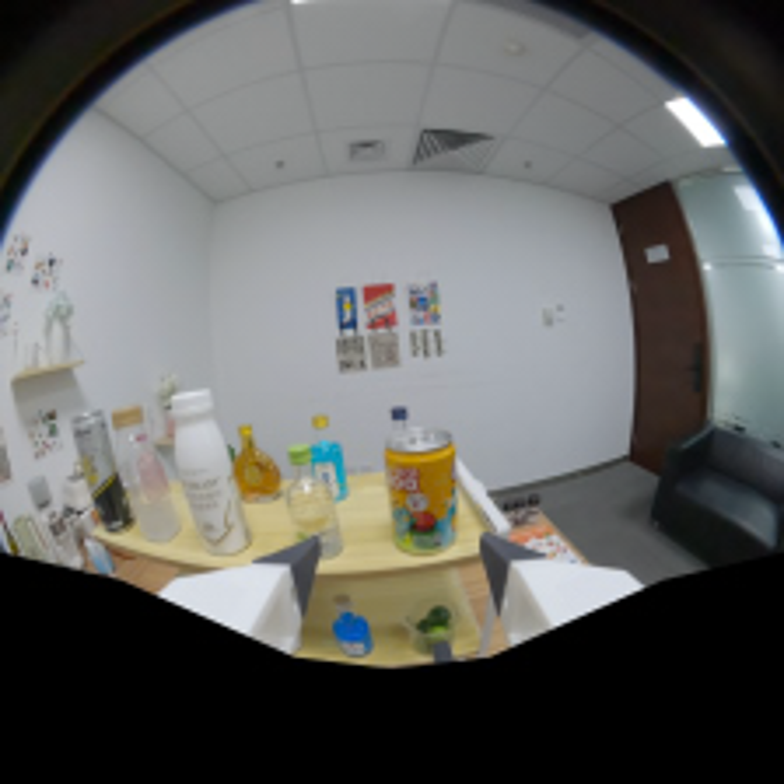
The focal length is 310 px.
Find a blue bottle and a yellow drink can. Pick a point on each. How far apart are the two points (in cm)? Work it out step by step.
Blue bottle: at (323, 456), depth ~ 32.2 cm
Yellow drink can: at (421, 460), depth ~ 20.9 cm
Offset across the image ~ 9.7 cm
Depth offset = 32.2 - 20.9 = 11.3 cm
Straight-line distance = sqrt(offset across the image**2 + depth offset**2) = sqrt(9.7**2 + 11.3**2) = 14.9 cm
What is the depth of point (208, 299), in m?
1.842
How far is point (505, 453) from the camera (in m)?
2.195
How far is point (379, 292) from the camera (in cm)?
195.9
